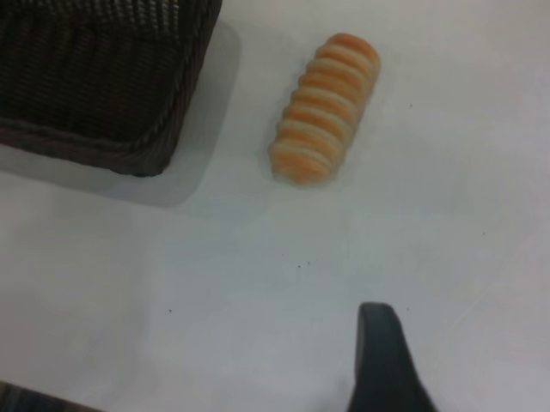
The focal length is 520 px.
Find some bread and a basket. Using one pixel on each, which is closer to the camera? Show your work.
Bread: pixel (323, 113), depth ≈ 43.3 cm
Basket: pixel (100, 73), depth ≈ 48.9 cm
Depths: 43.3 < 48.9
Closer: bread
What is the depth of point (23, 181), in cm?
47.5
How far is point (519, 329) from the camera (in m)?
0.412
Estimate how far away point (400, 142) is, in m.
0.470
